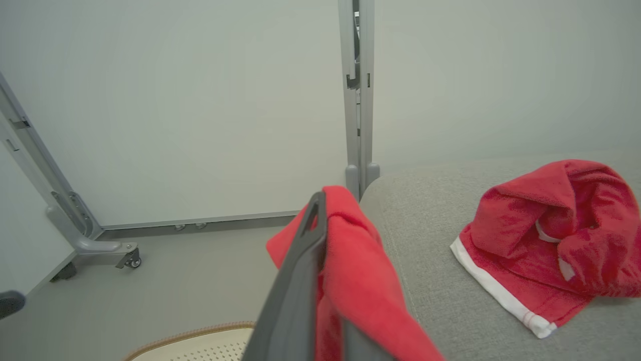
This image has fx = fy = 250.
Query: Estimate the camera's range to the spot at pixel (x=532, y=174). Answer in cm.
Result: 22.6 cm
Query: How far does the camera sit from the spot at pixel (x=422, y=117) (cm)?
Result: 70.1 cm
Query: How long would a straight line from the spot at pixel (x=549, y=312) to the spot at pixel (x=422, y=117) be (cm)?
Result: 58.2 cm
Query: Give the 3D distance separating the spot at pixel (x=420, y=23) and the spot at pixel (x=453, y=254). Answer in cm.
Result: 56.3 cm
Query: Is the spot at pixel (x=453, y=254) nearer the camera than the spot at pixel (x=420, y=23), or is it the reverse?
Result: the spot at pixel (x=453, y=254)
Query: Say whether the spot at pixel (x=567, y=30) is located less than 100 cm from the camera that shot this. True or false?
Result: true
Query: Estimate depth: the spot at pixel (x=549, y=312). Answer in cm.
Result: 20.9 cm
